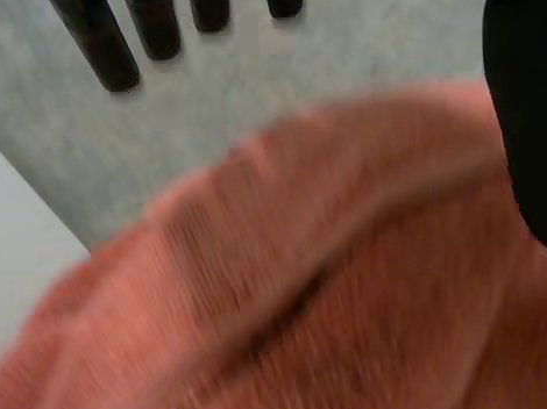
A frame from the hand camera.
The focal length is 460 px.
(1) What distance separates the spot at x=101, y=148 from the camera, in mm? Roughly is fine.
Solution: 483 mm
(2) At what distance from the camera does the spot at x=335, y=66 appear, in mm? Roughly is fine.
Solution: 481 mm
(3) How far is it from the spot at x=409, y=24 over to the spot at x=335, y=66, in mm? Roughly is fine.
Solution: 92 mm
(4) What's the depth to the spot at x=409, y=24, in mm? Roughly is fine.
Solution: 478 mm
